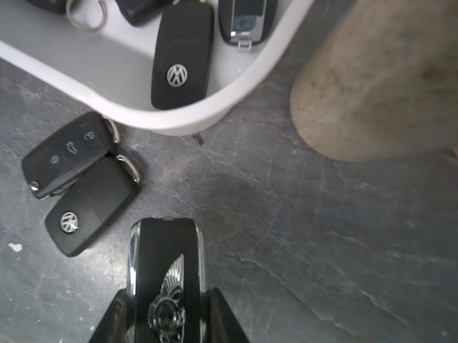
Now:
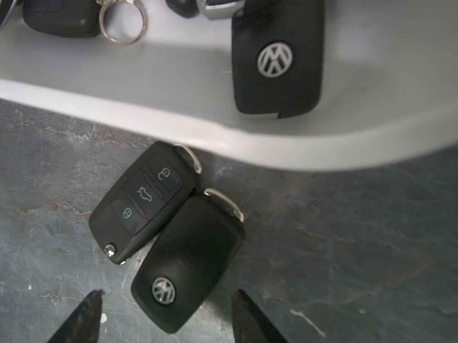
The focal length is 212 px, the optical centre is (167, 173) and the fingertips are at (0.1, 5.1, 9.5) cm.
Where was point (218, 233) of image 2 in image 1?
[118, 186]
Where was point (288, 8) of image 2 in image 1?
[189, 44]
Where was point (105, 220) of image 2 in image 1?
[35, 162]
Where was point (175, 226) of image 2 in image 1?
[88, 176]
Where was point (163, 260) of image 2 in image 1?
[74, 199]
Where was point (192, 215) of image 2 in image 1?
[103, 170]
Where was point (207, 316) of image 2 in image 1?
[100, 252]
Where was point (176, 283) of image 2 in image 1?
[80, 217]
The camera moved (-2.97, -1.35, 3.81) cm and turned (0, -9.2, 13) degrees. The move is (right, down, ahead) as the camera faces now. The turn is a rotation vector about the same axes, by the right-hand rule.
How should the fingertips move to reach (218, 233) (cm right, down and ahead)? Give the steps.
Match in image 1: (118, 186)
Lens distortion: small
Without the rotation = (118, 186) rotated by (0, 9.2, -13) degrees = (157, 192)
Parallax in x = 157 - 218 = -61 px
Pixels from centre = 157 - 167 = -10 px
Depth = (focal length · move right - pixels from centre · move ahead) / parallax = (212 · (-2.97) - (-10) · 3.81) / (-61) = (-629.64 - (-38.1)) / (-61) = -591.54 / (-61) = 9.7 cm
Right of the camera ≈ 2.4 cm
Down from the camera ≈ 2.5 cm
From the fingertips = (right, down, depth) - fingertips = (2.4, 2.5, 9.7) - (0.1, 5.1, 9.5) = (2.3, -2.6, 0.2) cm
If I closed now, would that point be between the fingertips? no
